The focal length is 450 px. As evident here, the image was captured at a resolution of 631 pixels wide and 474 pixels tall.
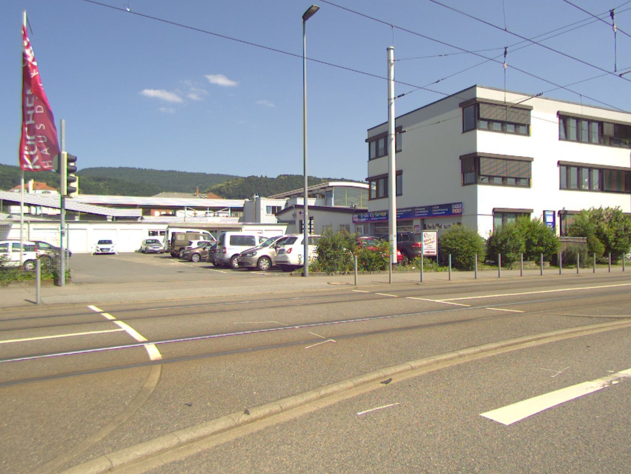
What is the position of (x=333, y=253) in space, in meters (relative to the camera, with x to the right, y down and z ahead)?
(0.67, 0.62, 17.38)

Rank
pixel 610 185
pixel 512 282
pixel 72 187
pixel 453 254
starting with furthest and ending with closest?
pixel 610 185
pixel 453 254
pixel 512 282
pixel 72 187

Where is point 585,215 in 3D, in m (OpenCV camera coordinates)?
(18.14, -1.39, 31.25)

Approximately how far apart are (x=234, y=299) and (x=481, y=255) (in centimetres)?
1458

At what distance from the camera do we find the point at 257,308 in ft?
28.9

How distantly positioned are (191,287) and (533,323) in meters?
8.03

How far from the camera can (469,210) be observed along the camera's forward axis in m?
30.1

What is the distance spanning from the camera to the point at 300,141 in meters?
16.3

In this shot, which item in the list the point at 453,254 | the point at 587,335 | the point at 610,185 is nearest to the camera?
the point at 587,335

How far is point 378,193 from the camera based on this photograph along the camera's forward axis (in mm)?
39268

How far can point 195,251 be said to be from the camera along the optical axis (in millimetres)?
30221

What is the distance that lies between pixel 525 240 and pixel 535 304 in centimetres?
1838

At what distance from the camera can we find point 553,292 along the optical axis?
12224 mm

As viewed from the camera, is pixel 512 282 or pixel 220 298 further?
pixel 512 282

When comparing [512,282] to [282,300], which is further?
[512,282]

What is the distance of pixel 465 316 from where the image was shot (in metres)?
8.25

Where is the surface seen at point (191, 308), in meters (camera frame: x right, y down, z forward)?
(-2.50, 1.37, 8.84)

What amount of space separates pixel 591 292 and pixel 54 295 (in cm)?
1358

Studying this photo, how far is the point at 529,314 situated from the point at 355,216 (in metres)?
33.8

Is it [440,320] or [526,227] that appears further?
[526,227]

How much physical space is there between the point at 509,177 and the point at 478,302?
92.9 feet

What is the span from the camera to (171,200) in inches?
2997

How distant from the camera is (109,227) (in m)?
46.1
